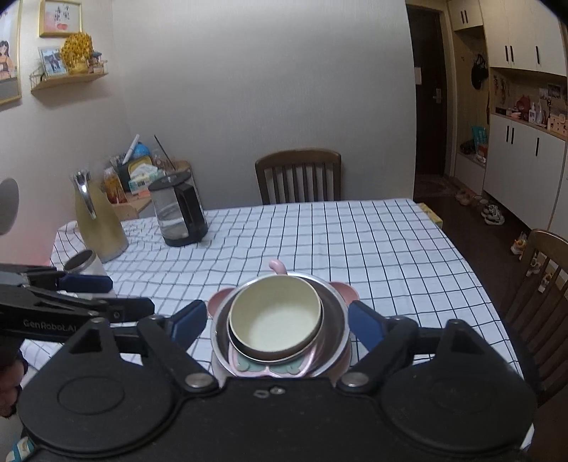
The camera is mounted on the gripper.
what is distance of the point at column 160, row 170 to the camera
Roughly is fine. Approximately 44 inches.
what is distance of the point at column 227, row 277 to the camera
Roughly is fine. Approximately 22 inches.
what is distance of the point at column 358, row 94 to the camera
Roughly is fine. Approximately 45 inches.
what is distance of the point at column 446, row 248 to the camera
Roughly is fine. Approximately 21 inches.
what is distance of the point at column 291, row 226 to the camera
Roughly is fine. Approximately 28 inches.
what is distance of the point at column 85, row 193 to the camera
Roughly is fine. Approximately 22 inches.
